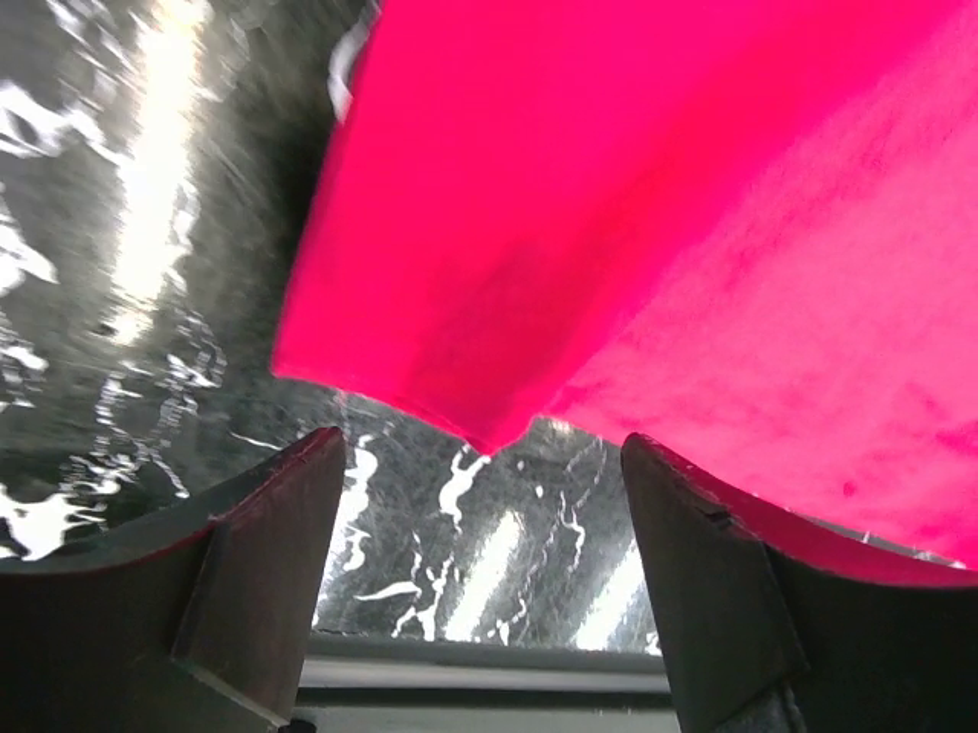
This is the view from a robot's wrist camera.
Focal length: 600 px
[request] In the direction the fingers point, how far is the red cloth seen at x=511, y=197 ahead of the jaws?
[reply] ~2 inches
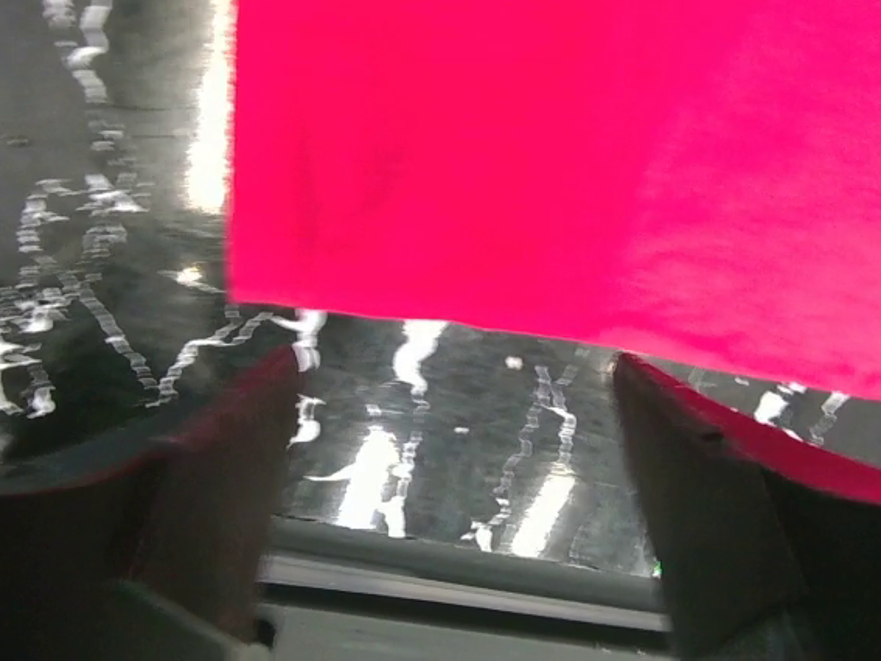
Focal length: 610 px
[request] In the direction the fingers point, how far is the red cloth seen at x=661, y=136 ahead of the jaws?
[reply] ~2 inches
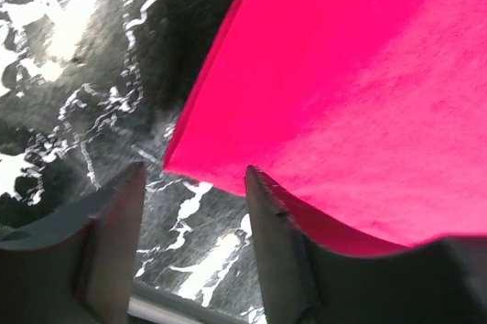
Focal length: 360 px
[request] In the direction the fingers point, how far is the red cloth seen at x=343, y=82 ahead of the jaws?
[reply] ~1 inch
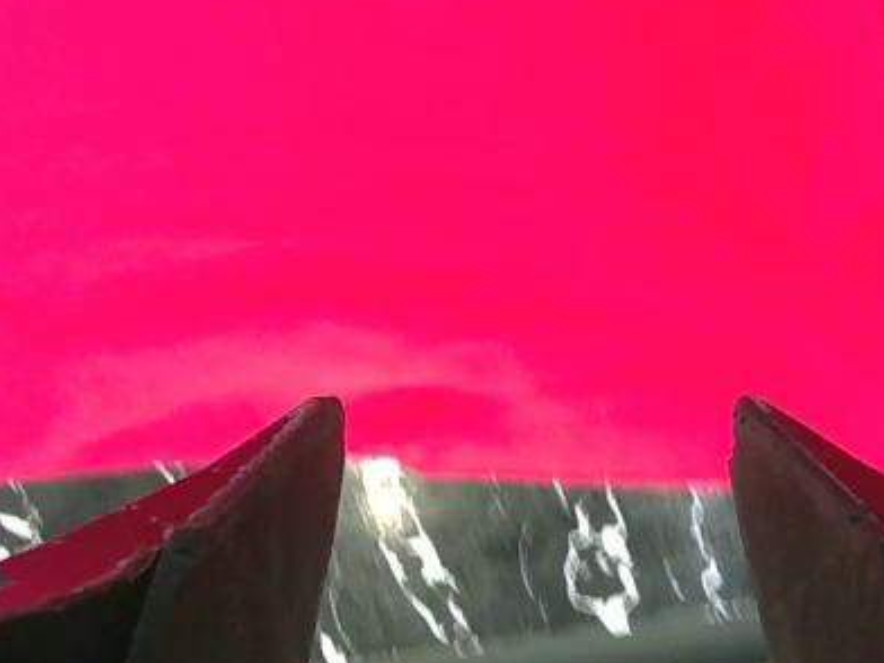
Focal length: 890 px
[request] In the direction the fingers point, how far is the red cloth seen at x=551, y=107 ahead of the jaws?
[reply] ~5 inches
